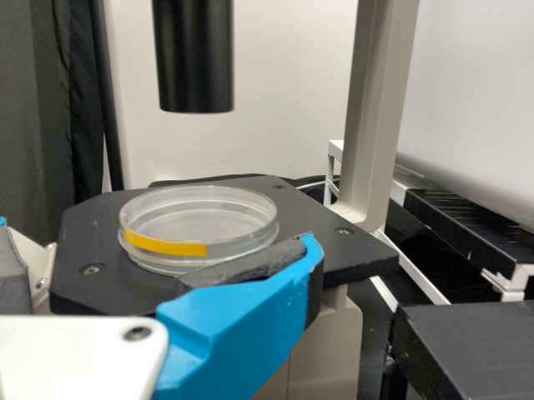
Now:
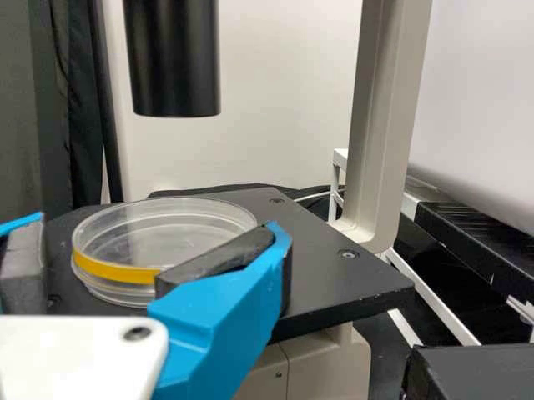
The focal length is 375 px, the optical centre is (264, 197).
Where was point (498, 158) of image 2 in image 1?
[477, 148]
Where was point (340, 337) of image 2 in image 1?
[336, 302]
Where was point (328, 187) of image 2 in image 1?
[323, 177]
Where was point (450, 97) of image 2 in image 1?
[436, 93]
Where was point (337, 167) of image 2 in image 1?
[332, 157]
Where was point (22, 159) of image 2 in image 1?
[26, 150]
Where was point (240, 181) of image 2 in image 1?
[238, 171]
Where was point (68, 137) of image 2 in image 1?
[70, 128]
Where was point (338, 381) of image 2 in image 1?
[334, 342]
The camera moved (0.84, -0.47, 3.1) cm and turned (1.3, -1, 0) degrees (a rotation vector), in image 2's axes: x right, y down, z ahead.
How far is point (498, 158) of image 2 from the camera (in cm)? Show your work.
Match in image 1: (477, 148)
Lens distortion: small
Without the rotation = (477, 148) rotated by (-1.3, 1, 0) degrees = (485, 156)
Disparity in x = 485 - 498 = -13 px
Pixels from centre = 485 - 264 = 221 px
Depth = (focal length * move right - pixels from centre * move ahead) / disparity = (375 * 0.84 - 221 * 3.1) / (-13) = (315 - 685.1) / (-13) = -370.1 / (-13) = 28.5 cm
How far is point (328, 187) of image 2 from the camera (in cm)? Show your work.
Match in image 1: (323, 177)
Lens distortion: small
Without the rotation = (323, 177) rotated by (-1.3, 1, 0) degrees = (330, 185)
Disparity in x = 330 - 328 = 2 px, too small to triangulate
Depth by eye: about 99.2 cm
